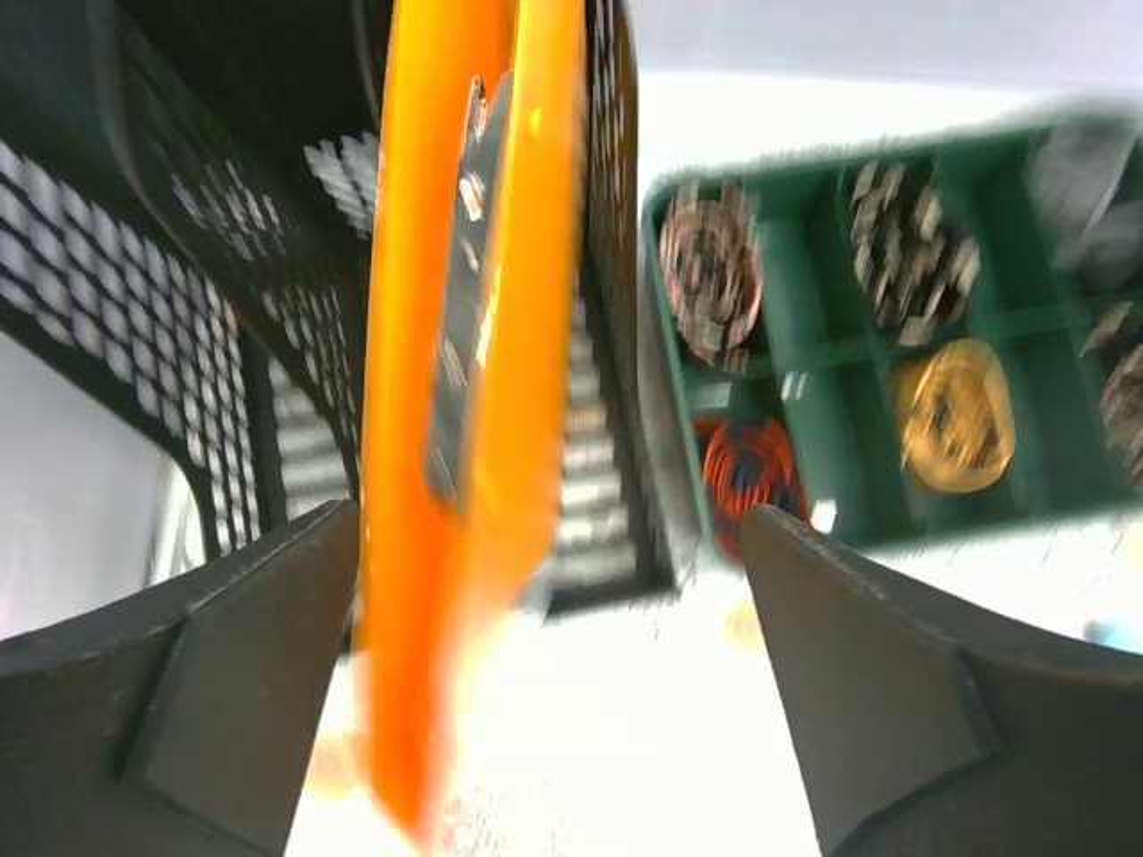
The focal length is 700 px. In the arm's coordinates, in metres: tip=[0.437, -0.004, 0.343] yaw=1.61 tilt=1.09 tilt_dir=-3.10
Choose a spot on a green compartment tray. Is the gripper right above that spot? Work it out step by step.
Green compartment tray: pixel (824, 365)
Where the gripper would land: (557, 565)
Error right in the image ≈ 0.167 m
Error up in the image ≈ 0.122 m
Image right, in the arm's axes = (cos(yaw), sin(yaw)) = (cos(1.61), sin(1.61)) = (-0.039, 0.999)
Image up, in the arm's axes = (-sin(yaw), cos(yaw)) = (-0.999, -0.039)
Move = error right × image right + error up × image up = 0.167 × (-0.039, 0.999) + 0.122 × (-0.999, -0.039) = (-0.128, 0.162) m
Target = tip + move = (0.437, -0.004) + (-0.128, 0.162) = (0.309, 0.158) m
Length of the move = √((-0.128)² + 0.162²) = 0.206 m
Lined up (within 0.02 m)? 0.206 ≥ 0.02, so no
